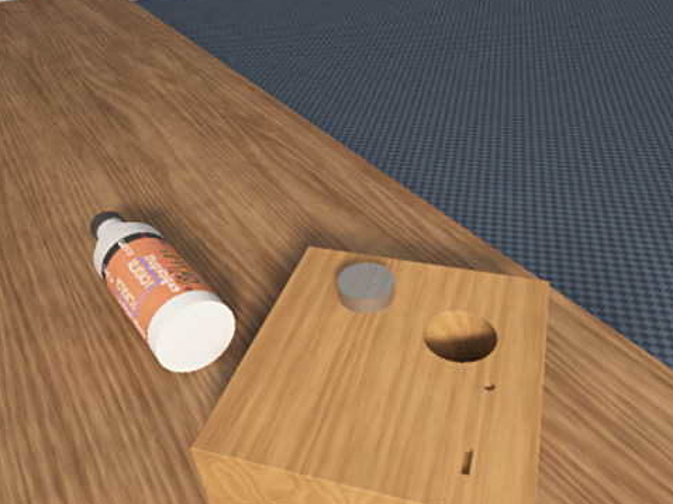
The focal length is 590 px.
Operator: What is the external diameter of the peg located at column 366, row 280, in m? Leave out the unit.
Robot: 0.038
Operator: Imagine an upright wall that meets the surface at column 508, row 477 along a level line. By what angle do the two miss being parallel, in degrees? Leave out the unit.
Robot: 90
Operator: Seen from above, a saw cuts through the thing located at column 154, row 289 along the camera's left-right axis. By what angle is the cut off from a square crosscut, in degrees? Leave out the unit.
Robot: 34
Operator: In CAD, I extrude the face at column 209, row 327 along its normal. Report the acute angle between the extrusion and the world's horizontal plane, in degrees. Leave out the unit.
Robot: 0
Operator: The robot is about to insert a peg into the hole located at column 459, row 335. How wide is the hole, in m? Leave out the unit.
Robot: 0.046
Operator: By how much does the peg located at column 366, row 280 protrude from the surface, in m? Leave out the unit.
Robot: 0.012
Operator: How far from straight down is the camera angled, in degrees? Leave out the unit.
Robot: 53
